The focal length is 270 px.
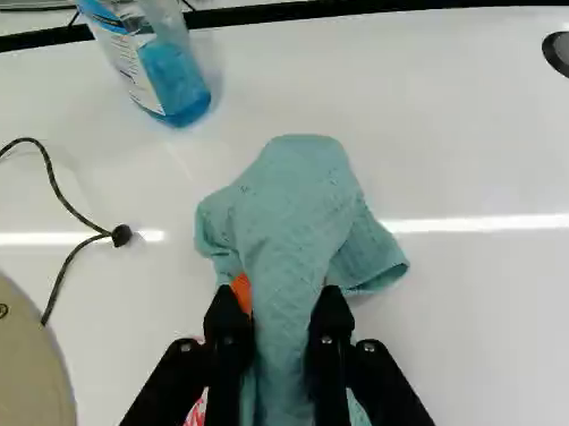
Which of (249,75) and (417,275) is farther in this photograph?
(249,75)

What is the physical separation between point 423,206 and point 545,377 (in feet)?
0.471

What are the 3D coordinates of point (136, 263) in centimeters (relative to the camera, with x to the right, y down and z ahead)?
(-12.3, 4.1, 21.7)

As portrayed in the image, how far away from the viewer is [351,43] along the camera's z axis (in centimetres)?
32.7

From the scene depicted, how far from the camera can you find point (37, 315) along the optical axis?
19.9 cm

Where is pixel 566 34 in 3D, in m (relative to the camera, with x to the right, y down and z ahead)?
(0.324, -0.205, 0.323)

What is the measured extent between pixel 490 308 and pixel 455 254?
4.5 centimetres

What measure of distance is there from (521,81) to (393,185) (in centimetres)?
19.6

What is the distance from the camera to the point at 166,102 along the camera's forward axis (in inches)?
9.75

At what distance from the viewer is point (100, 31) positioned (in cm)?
20.1

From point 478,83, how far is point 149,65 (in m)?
0.319

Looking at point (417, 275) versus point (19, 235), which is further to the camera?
point (19, 235)

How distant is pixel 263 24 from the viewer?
0.347 meters

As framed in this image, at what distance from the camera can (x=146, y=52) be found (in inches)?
8.29

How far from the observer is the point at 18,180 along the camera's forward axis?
0.840 ft

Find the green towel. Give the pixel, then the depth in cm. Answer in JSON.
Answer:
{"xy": [294, 211], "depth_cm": 12.8}

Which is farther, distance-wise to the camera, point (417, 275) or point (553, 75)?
point (553, 75)

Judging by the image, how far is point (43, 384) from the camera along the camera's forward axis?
0.175 m
